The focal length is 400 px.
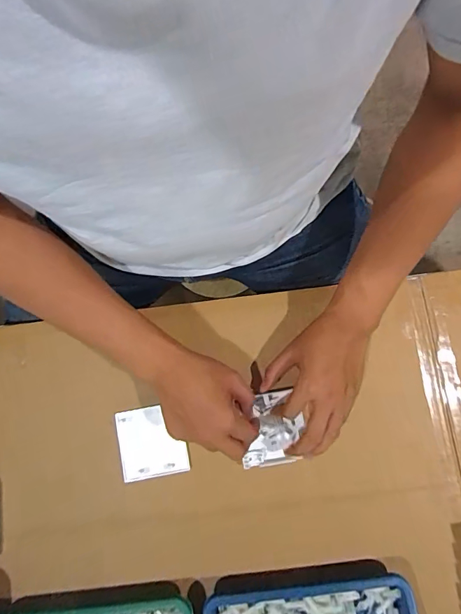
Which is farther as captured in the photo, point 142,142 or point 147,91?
point 142,142

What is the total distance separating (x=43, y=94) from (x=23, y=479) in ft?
1.656

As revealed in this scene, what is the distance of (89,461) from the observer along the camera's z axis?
546 millimetres

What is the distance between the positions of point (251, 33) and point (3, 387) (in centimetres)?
54.7

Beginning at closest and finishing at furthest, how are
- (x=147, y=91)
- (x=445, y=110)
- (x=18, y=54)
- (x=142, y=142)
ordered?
(x=18, y=54) → (x=147, y=91) → (x=142, y=142) → (x=445, y=110)

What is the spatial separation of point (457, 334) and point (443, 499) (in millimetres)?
207

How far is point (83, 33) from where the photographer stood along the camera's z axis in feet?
0.568

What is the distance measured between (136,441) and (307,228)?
0.354 m

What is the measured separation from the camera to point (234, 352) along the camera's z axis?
0.542 m

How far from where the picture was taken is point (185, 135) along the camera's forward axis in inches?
9.19

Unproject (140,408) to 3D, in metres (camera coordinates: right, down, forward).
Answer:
(-0.120, 0.132, 0.535)

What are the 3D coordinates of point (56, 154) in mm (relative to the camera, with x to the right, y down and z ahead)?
(-108, -96, 237)

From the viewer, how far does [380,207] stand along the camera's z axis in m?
0.416

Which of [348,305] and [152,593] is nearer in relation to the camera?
[348,305]

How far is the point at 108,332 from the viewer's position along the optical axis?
41.0 cm

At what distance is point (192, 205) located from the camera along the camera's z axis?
0.304m

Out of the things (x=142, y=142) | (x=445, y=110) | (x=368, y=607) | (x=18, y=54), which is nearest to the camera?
(x=18, y=54)

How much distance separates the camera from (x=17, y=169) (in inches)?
9.82

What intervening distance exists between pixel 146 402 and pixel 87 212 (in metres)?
0.308

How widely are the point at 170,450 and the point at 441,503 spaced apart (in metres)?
0.346

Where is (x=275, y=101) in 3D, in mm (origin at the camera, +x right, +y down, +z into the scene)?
(25, -116, 214)

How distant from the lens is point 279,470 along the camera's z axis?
1.944 ft

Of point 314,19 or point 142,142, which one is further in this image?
point 142,142
